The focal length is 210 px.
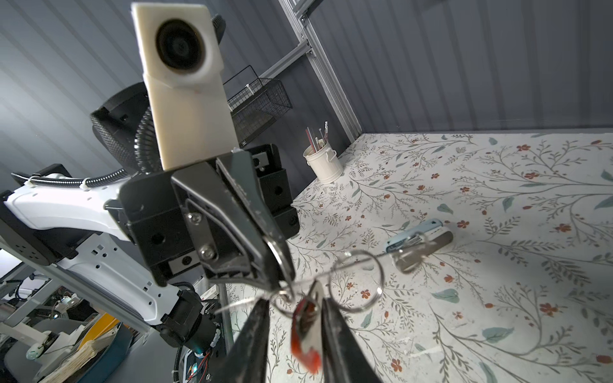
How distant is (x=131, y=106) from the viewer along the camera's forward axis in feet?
0.551

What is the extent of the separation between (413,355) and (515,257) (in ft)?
0.611

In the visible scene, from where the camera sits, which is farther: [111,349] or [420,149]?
[111,349]

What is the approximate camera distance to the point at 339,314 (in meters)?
0.081

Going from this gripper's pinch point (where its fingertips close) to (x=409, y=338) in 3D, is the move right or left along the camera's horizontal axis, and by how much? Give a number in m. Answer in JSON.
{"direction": "right", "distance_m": 0.159}

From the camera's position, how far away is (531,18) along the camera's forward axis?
1.152 ft

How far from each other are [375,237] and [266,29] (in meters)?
0.700

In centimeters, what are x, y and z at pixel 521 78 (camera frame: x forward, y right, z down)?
(40.7, 43.0, -19.1)

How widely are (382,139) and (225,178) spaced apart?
71.7 centimetres

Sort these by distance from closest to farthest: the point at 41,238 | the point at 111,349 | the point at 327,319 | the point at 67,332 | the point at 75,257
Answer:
the point at 327,319 → the point at 41,238 → the point at 75,257 → the point at 111,349 → the point at 67,332

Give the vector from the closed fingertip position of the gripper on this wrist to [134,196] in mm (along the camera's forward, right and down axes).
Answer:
(18, -83, -46)

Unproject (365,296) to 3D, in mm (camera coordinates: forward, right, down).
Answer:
(376, 122, 180)

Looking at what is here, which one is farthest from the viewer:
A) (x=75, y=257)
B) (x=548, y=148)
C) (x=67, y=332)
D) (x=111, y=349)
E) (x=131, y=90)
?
(x=67, y=332)

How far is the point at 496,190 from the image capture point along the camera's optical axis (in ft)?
1.223

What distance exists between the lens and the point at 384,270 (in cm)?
39.0

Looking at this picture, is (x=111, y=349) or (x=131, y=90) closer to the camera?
(x=131, y=90)

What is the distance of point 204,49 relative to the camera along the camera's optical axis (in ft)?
0.354

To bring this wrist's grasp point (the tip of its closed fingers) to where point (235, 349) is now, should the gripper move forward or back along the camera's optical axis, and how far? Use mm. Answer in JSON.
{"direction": "back", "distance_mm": 27}

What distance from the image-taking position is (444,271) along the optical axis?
0.330m

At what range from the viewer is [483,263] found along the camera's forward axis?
0.309 meters

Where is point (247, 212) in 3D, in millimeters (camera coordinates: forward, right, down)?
(91, -20, 10)

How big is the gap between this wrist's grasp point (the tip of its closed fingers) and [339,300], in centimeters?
34.7

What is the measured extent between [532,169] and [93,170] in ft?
3.280

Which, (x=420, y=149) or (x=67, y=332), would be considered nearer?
(x=420, y=149)

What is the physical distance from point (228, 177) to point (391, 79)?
2.215 feet

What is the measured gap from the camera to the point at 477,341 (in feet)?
0.839

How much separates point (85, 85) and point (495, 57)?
0.954 m
